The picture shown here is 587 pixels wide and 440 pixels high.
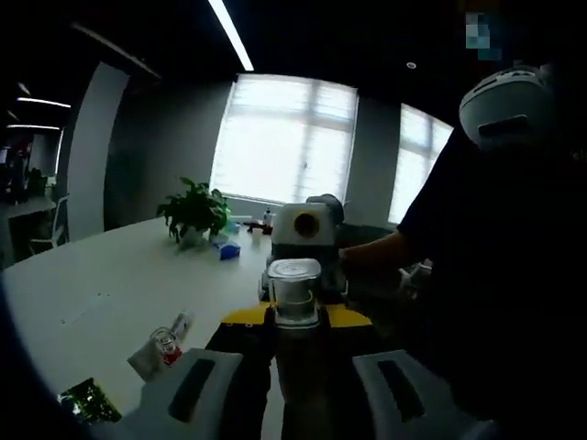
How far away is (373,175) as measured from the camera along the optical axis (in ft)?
7.990

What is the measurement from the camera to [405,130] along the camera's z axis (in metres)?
2.323

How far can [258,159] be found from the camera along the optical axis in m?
2.455

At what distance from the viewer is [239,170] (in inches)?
97.48

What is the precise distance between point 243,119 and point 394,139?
2146 millimetres

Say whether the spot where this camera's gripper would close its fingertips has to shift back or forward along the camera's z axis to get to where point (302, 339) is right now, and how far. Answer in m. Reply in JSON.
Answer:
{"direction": "back", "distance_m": 0.032}

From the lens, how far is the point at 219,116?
2319 mm

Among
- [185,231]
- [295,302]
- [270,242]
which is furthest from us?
[270,242]

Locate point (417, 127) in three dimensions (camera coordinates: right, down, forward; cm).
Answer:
(183.9, -140.6, 230.4)

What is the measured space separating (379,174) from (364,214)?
59.3cm

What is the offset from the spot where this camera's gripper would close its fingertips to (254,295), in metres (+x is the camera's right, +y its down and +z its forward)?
(-0.150, 0.219, 0.522)

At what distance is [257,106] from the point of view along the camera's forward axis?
7.663 feet

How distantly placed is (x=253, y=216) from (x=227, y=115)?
1.499m

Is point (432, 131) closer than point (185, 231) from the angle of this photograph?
No

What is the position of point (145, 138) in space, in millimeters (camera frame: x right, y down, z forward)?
(-2529, -1353, 2288)

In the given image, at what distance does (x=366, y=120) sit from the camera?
2.316m

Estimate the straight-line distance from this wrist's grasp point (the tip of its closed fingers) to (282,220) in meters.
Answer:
0.104

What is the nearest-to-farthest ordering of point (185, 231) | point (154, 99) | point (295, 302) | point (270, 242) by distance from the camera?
point (295, 302)
point (185, 231)
point (270, 242)
point (154, 99)

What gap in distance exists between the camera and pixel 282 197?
2536 mm

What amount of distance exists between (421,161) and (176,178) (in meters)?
3.652

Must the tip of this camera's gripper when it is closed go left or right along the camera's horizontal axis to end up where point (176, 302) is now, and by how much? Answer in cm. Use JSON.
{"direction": "left", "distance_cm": 37.5}

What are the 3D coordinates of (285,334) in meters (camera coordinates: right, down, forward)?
(-0.006, 0.061, 0.092)

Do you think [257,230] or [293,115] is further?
[293,115]

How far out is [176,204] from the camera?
88.8 centimetres

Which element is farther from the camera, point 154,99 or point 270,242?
point 154,99

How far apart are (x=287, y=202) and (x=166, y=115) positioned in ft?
8.047

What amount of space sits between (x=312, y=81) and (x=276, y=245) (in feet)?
9.406
